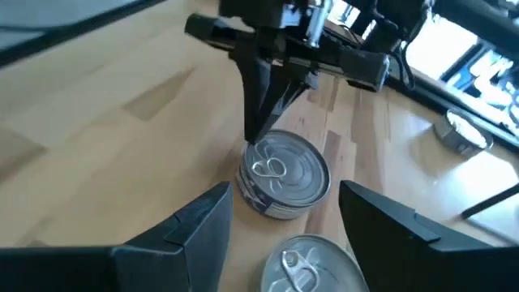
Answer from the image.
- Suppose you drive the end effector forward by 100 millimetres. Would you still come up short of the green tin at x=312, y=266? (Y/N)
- N
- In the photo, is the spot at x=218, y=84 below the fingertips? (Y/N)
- N
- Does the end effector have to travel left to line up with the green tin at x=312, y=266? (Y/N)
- N
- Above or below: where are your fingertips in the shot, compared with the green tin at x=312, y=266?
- above
